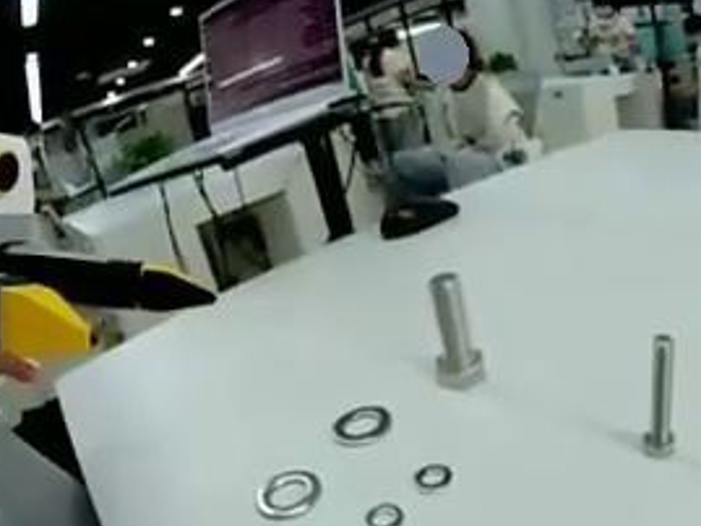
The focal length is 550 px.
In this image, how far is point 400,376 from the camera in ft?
1.168

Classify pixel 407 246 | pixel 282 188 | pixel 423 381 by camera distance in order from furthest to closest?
1. pixel 282 188
2. pixel 407 246
3. pixel 423 381

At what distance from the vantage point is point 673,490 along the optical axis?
195mm

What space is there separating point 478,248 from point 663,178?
1.164 ft

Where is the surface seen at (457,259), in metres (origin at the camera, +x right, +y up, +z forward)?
(0.107, 0.005, 0.546)

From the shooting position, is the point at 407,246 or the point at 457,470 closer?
the point at 457,470

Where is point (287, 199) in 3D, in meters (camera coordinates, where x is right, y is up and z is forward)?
(-0.249, 0.259, 2.196)

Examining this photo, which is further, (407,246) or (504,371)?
(407,246)

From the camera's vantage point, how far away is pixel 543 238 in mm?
551

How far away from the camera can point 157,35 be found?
4.878m

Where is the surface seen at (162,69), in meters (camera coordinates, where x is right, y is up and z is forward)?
(-1.885, 2.025, 5.160)

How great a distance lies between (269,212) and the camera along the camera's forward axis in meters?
2.231

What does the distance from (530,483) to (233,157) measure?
21.40 inches

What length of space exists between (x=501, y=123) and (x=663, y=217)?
5.353 ft

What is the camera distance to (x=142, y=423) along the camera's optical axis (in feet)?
1.236

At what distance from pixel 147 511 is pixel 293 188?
78.09 inches

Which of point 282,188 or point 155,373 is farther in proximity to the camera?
point 282,188

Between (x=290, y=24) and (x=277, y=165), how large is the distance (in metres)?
1.350

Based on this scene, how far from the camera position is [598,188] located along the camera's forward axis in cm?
69.1

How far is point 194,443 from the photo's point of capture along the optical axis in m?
0.334

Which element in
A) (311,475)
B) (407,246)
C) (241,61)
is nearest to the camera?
(311,475)

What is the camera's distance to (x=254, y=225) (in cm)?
222.7

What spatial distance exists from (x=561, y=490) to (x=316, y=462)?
0.133 meters
